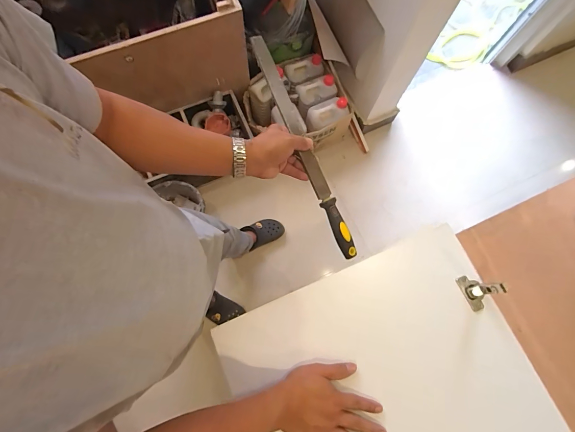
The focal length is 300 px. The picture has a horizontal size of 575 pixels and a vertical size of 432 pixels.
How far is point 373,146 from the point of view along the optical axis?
1499mm

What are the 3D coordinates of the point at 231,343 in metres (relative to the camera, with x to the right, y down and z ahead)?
(-0.095, 0.216, 0.501)

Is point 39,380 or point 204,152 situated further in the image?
point 204,152

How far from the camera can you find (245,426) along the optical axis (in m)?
0.355

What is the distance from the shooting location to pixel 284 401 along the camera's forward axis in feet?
1.328

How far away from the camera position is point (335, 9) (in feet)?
3.898

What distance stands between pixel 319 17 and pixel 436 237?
109.6 cm

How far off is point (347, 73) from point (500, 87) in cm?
91.5

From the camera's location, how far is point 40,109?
20.9 centimetres

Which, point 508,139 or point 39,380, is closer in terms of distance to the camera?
point 39,380

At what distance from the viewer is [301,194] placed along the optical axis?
143.8 cm

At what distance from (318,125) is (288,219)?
0.446 metres

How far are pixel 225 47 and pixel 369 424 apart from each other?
115.8cm

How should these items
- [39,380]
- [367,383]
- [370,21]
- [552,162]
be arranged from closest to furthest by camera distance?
[39,380]
[367,383]
[370,21]
[552,162]

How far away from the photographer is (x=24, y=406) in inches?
7.03

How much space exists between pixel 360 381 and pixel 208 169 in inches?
16.74

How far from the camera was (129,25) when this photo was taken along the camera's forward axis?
1.360m

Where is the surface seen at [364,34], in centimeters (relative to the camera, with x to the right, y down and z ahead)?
(29.9, -71.1, 118.6)

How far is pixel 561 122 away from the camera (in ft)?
5.282

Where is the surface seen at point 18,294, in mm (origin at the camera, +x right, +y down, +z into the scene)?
(-177, 52, 192)

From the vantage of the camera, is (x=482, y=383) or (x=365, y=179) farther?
(x=365, y=179)

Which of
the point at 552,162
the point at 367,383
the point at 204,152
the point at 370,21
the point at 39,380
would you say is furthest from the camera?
the point at 552,162

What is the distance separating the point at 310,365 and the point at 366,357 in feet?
0.348
